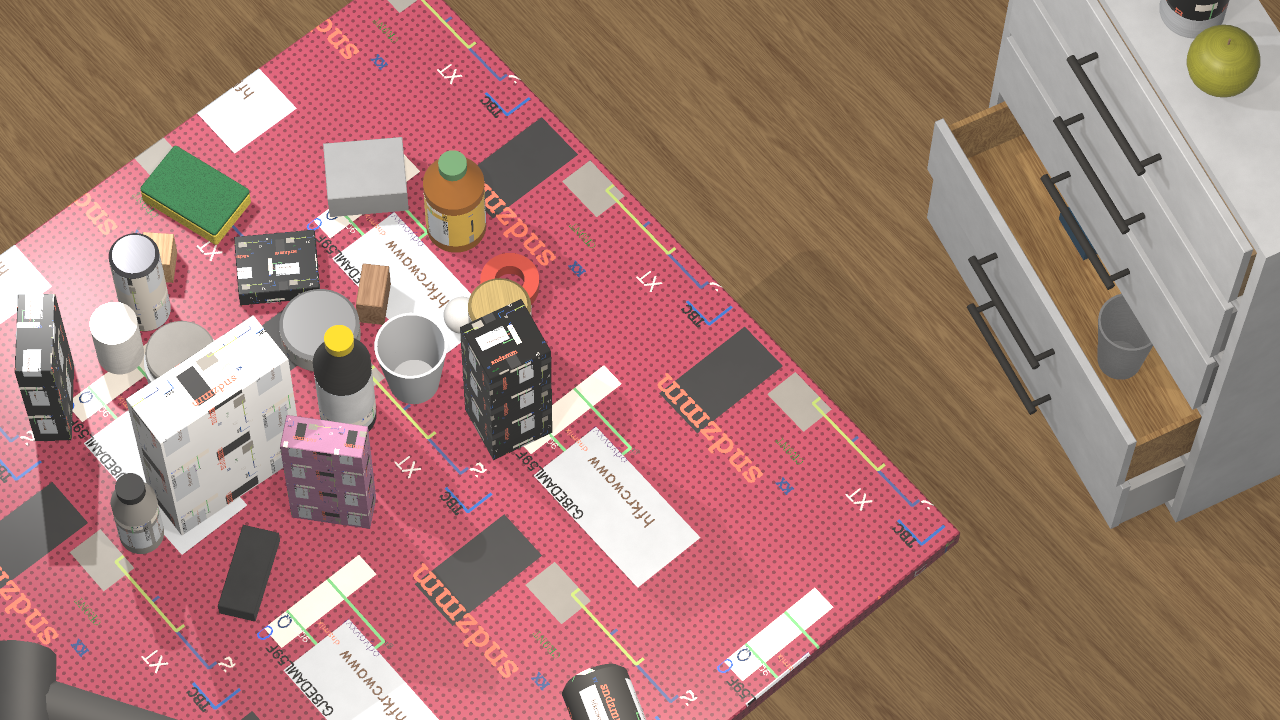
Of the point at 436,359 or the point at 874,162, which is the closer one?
the point at 436,359

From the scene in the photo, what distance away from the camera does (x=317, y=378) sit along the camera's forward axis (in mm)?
4108

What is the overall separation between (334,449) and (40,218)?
1.420 metres

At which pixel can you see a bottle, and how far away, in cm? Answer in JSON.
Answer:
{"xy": [344, 379], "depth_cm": 409.2}

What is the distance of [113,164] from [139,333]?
117.6cm

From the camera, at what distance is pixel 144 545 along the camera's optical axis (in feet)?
13.578

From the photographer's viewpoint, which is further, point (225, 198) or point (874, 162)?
point (874, 162)

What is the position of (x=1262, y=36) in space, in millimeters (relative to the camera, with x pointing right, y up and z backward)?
(715, 372, -4592)

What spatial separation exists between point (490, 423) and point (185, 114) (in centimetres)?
139.5

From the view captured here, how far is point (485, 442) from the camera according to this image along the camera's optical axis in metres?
4.205

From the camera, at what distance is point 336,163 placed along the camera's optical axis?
431.0cm

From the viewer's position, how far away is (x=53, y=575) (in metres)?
4.146

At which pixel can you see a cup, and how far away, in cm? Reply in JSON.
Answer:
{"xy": [411, 356], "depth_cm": 424.8}

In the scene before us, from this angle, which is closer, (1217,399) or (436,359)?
(436,359)

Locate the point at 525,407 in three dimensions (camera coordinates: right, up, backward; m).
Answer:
(-0.118, -0.049, -4.131)

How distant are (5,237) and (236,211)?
3.520 ft

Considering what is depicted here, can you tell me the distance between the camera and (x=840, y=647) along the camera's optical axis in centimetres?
506.7

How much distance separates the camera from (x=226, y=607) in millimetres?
4110

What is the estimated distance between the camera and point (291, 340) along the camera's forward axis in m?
4.227
